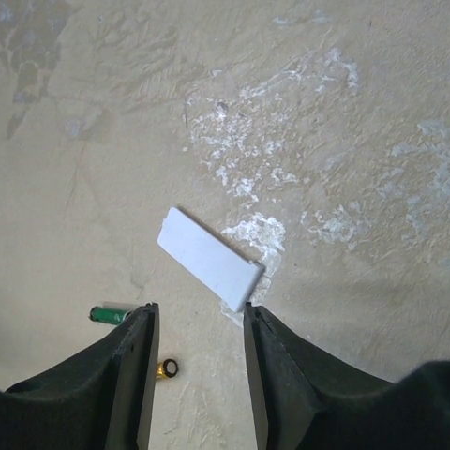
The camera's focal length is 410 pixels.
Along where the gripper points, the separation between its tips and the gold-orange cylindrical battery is 0.6in.
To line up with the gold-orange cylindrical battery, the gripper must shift left.
